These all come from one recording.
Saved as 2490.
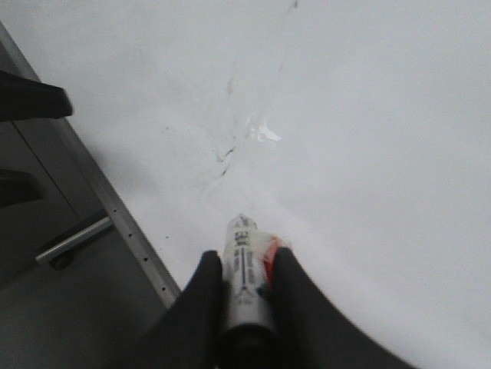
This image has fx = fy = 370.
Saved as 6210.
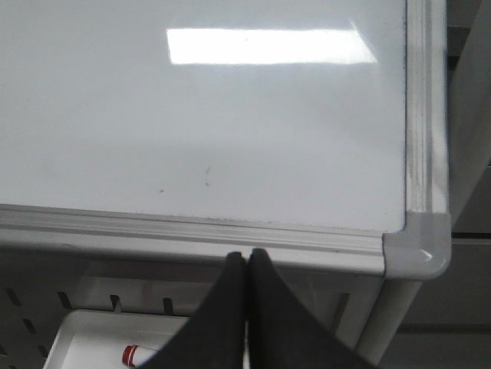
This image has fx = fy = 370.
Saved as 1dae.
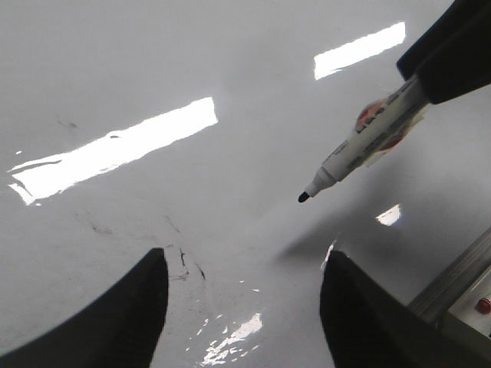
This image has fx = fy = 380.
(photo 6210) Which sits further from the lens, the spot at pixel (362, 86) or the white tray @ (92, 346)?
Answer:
The white tray @ (92, 346) is further away.
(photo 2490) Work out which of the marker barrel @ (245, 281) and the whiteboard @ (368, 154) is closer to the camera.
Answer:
The marker barrel, by the look of it.
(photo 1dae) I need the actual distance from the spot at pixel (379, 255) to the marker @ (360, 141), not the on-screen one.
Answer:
The distance is about 113 mm.
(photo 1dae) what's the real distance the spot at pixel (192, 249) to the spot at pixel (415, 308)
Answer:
Just about 164 mm.
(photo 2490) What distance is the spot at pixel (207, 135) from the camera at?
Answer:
293 mm from the camera.
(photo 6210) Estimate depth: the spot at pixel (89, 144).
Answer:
About 192 mm from the camera.
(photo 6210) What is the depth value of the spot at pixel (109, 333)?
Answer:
Maybe 302 mm.
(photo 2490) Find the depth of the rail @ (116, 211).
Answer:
I'd estimate 349 mm.
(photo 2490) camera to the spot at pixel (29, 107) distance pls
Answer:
It's about 224 mm away.
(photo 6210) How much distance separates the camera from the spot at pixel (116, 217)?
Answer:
The camera is 182 mm from the spot at pixel (116, 217).
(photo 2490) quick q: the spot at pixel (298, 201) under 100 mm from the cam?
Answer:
no
